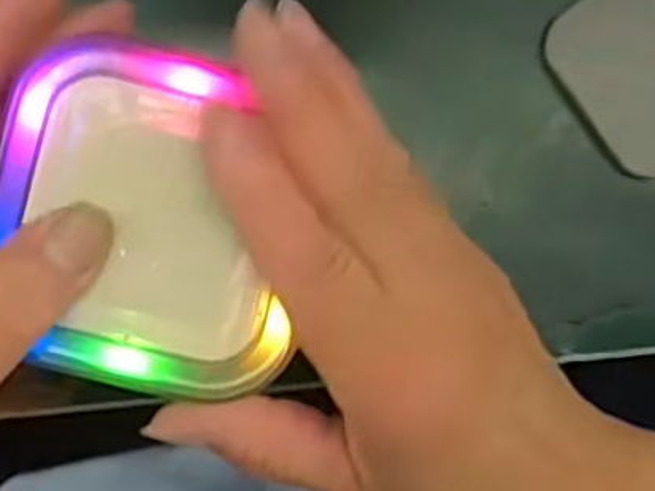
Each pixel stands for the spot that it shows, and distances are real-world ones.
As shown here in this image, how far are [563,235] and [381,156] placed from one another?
0.370 ft

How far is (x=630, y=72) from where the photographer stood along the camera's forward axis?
0.353 meters

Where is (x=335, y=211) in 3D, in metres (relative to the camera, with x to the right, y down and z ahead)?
(0.002, -0.008, 0.248)

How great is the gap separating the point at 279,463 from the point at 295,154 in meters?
0.083

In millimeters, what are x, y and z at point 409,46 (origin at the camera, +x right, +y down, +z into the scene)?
(28, -68, 344)

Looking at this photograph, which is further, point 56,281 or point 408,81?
point 408,81

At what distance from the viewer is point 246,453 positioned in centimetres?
26.2

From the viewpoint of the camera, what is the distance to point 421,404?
0.251 metres

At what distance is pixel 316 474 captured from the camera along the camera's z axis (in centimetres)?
26.3

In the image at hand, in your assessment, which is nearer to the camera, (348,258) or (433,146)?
(348,258)

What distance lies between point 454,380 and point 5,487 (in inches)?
9.66

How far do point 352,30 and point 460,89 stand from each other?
42mm

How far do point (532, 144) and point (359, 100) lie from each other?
0.346 feet

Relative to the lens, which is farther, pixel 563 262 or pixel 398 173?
pixel 563 262

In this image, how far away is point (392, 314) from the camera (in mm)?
248

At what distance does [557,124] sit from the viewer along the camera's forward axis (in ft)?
1.148

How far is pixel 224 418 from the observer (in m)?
0.263

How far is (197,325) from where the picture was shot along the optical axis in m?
0.258

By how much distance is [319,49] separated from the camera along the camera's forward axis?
0.262 metres

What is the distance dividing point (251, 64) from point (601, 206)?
160 millimetres

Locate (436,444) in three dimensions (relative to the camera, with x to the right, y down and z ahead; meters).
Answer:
(0.028, 0.051, 0.252)
